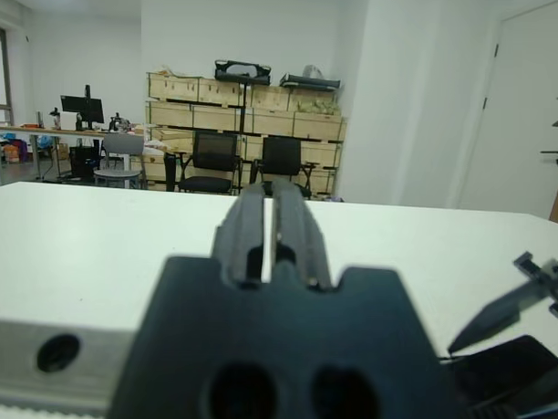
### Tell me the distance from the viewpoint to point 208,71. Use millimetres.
Estimated at 2910 millimetres.

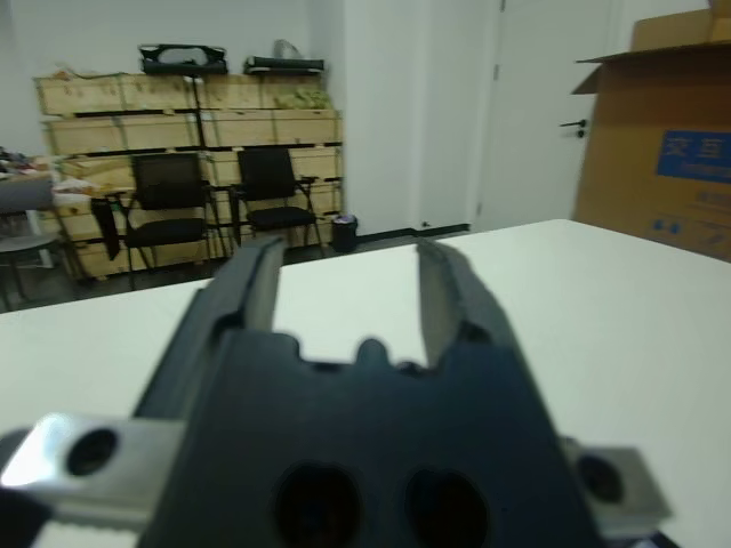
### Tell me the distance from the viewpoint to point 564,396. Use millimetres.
Estimated at 327 millimetres.

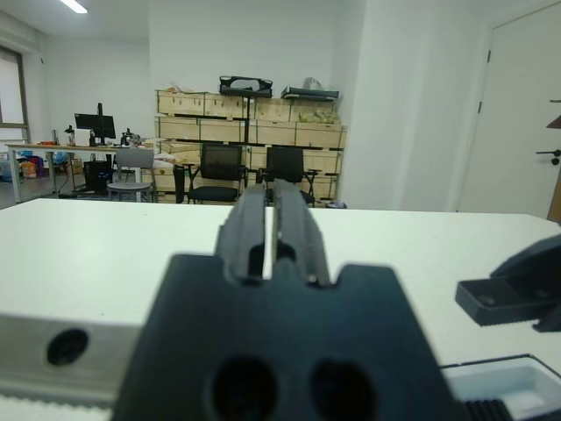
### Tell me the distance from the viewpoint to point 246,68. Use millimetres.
Estimated at 3012 millimetres.

